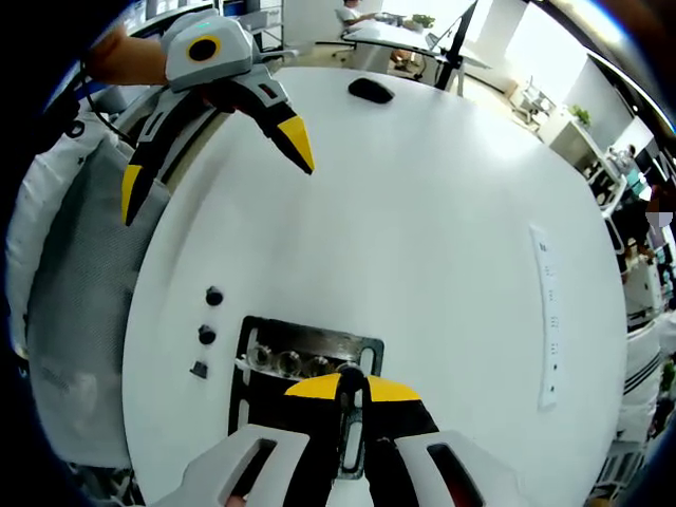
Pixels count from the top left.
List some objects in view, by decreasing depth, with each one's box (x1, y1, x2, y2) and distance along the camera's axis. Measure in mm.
- black computer mouse: [349, 77, 395, 104], 342 mm
- white desk: [123, 68, 626, 507], 253 mm
- small black knob: [206, 286, 223, 306], 194 mm
- small black knob: [199, 325, 217, 345], 181 mm
- small black knob: [190, 361, 208, 379], 170 mm
- silver metal cylinder: [275, 351, 302, 376], 150 mm
- silver metal cylinder: [303, 356, 333, 378], 149 mm
- silver metal cylinder: [246, 344, 273, 369], 149 mm

